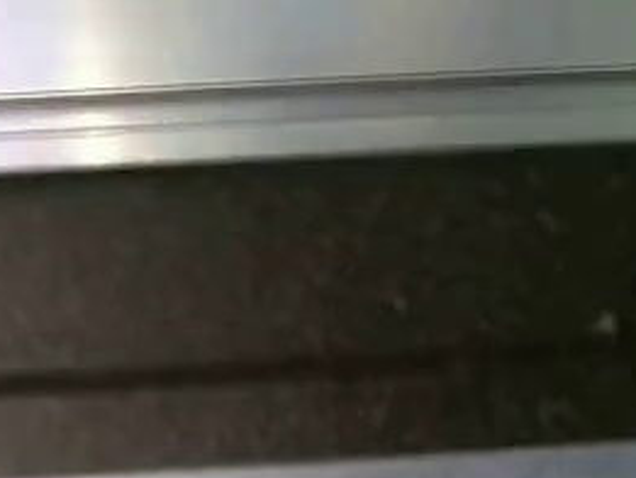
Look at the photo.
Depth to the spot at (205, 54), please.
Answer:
23.2 cm.
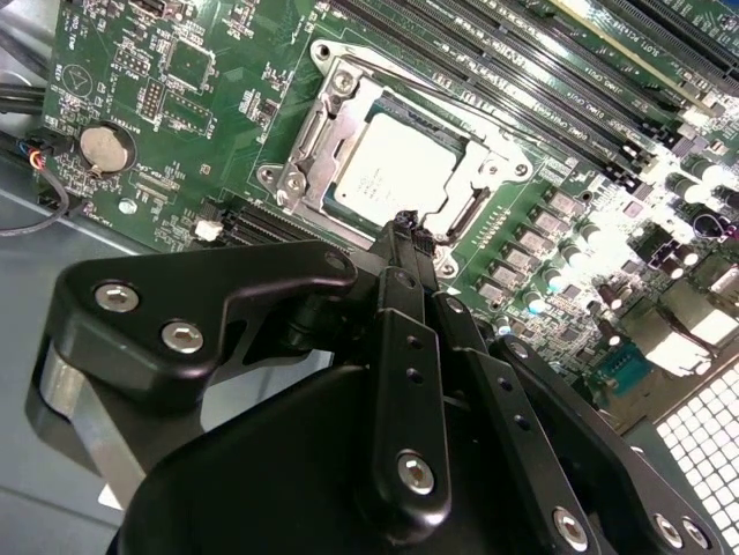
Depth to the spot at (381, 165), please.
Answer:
18.8 cm.
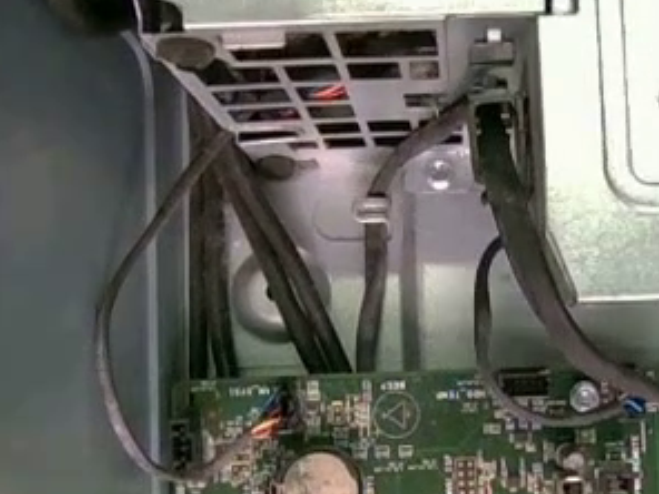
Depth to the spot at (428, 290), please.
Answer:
25.1 cm.
